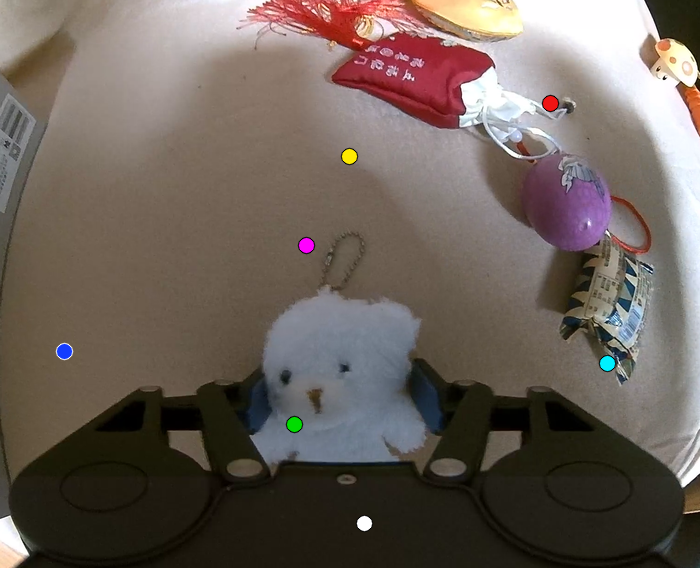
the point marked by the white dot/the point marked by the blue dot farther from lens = The point marked by the blue dot
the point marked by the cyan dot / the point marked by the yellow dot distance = 170 millimetres
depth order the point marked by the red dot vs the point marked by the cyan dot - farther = The point marked by the red dot
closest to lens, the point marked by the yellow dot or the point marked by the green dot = The point marked by the green dot
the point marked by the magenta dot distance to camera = 156 millimetres
